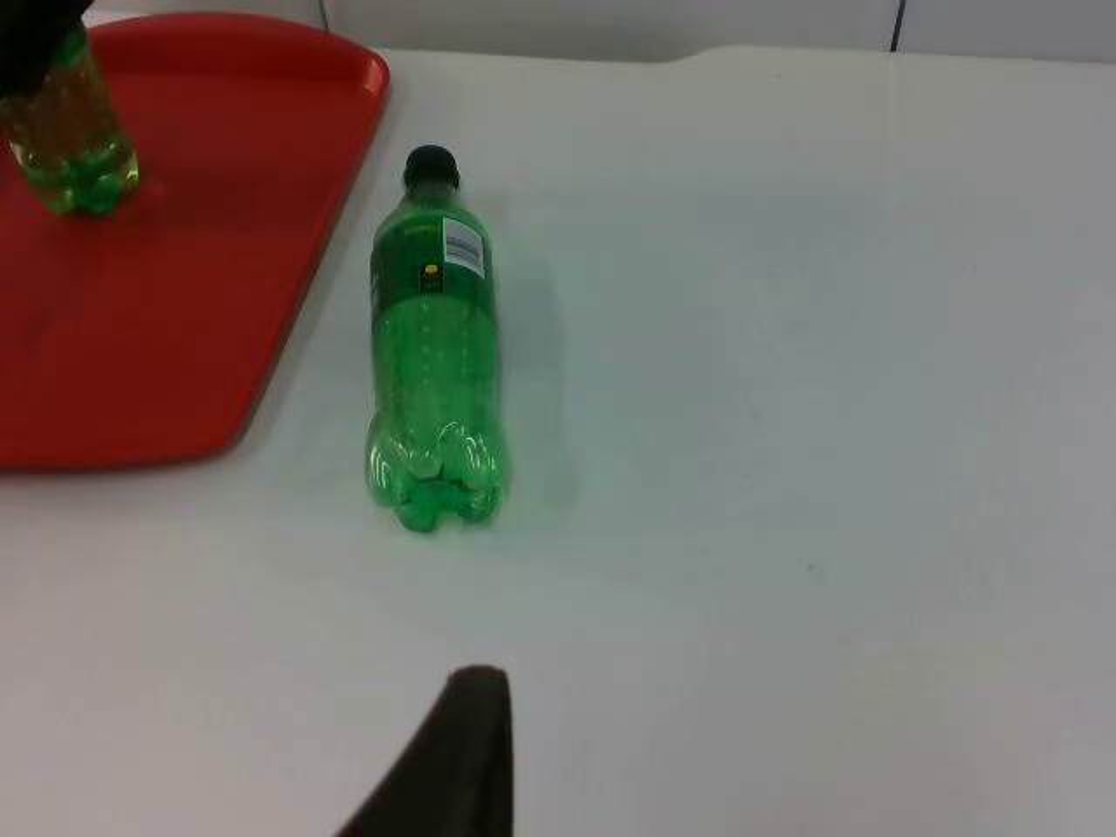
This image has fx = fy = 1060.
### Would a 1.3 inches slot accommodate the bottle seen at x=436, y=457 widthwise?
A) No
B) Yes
A)

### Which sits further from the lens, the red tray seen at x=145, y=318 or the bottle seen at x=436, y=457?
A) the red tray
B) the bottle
A)

